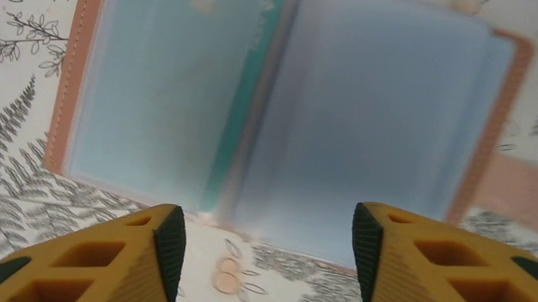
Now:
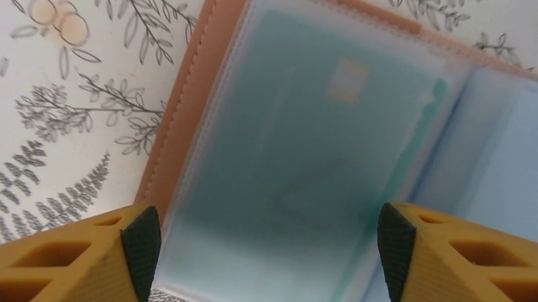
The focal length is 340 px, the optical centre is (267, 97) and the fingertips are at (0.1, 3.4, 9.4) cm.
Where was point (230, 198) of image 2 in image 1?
[121, 100]
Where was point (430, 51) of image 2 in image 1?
out of view
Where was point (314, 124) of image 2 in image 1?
[180, 33]
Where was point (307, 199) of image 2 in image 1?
[180, 95]
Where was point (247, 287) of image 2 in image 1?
[141, 173]
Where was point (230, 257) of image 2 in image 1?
[125, 149]
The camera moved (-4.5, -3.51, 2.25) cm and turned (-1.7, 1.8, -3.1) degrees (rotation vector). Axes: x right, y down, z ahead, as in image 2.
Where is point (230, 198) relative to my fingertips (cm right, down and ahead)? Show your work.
In image 1: (121, 100)
Lens distortion: small
Corrected for the turn = (121, 100) rotated by (1.7, -1.8, 3.1) degrees = (108, 82)
Disparity in x = 108 - 230 = -122 px
Pixels from centre = 108 - 267 = -159 px
Depth = (focal length * move right - pixels from centre * move ahead) / disparity = (340 * (-4.5) - (-159) * 2.25) / (-122) = (-1530 - (-357.75)) / (-122) = -1172.25 / (-122) = 9.6 cm
Right of the camera = (x - centre x) * depth / focal length = (230 - 267) * 9.6 / 340 = -1.0 cm
Down from the camera = (y - centre y) * depth / focal length = (198 - 97) * 9.6 / 340 = 2.9 cm
From the fingertips = (right, down, depth) - fingertips = (-1.0, 2.9, 9.6) - (0.1, 3.4, 9.4) = (-1.1, -0.5, 0.2) cm
Would the fingertips close on that exact spot? yes
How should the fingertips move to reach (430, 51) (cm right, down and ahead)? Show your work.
In image 1: out of view, so can't triangulate
Estimated depth: about 9.3 cm
Right of the camera = (x - centre x) * depth / focal length = (430 - 267) * 9.3 / 340 = 4.5 cm
Down from the camera = (y - centre y) * depth / focal length = (51 - 97) * 9.3 / 340 = -1.3 cm
From the fingertips = (right, down, depth) - fingertips = (4.5, -1.3, 9.3) - (0.1, 3.4, 9.4) = (4.4, -4.7, -0.1) cm
Would the fingertips close on that exact spot? no
